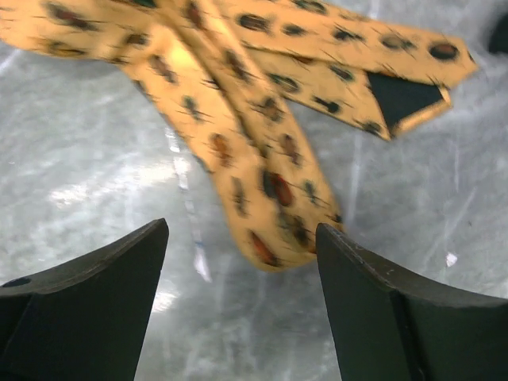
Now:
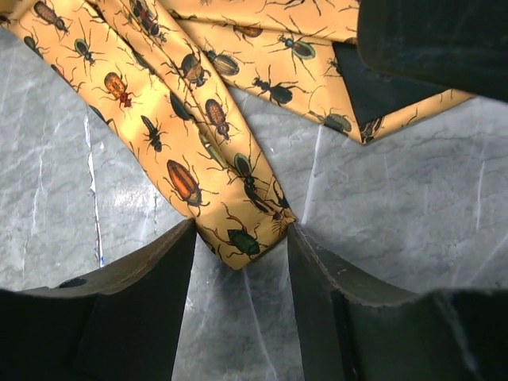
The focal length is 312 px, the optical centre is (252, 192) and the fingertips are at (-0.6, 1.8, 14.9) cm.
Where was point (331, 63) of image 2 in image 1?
[367, 86]
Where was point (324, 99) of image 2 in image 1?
[361, 110]
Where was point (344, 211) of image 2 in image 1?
[379, 187]
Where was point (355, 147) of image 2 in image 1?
[382, 143]
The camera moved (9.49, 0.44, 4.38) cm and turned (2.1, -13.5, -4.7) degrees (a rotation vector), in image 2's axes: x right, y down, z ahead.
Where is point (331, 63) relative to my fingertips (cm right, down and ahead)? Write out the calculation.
Match in image 1: (367, 86)
Lens distortion: small
Without the rotation = (367, 86) rotated by (-2.1, 13.5, 4.7) degrees = (468, 100)
Shift in x = 468 - 331 = 137 px
Pixels from centre = 468 - 252 = 216 px
Depth = (focal length * move right - pixels from centre * move ahead) / shift = (312 * 9.49 - 216 * 4.38) / 137 = (2960.88 - 946.08) / 137 = 2014.8 / 137 = 14.7 cm
Right of the camera = (x - centre x) * depth / focal length = (331 - 252) * 14.7 / 312 = 3.7 cm
Down from the camera = (y - centre y) * depth / focal length = (63 - 192) * 14.7 / 312 = -6.1 cm
Offset = (right, down, depth) - fingertips = (3.7, -6.1, 14.7) - (-0.6, 1.8, 14.9) = (4.3, -7.9, -0.2) cm
Would the fingertips close on that exact spot? no
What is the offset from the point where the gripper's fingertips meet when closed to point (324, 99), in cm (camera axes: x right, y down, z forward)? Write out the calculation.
Match in image 1: (361, 110)
Lens distortion: small
Without the rotation = (361, 110) rotated by (-2.1, 13.5, 4.7) degrees = (458, 126)
Shift in x = 458 - 324 = 134 px
Pixels from centre = 458 - 252 = 206 px
Depth = (focal length * move right - pixels from centre * move ahead) / shift = (312 * 9.49 - 206 * 4.38) / 134 = (2960.88 - 902.28) / 134 = 2058.6 / 134 = 15.4 cm
Right of the camera = (x - centre x) * depth / focal length = (324 - 252) * 15.4 / 312 = 3.6 cm
Down from the camera = (y - centre y) * depth / focal length = (99 - 192) * 15.4 / 312 = -4.6 cm
Offset = (right, down, depth) - fingertips = (3.6, -4.6, 15.4) - (-0.6, 1.8, 14.9) = (4.2, -6.4, 0.5) cm
Would the fingertips close on that exact spot? no
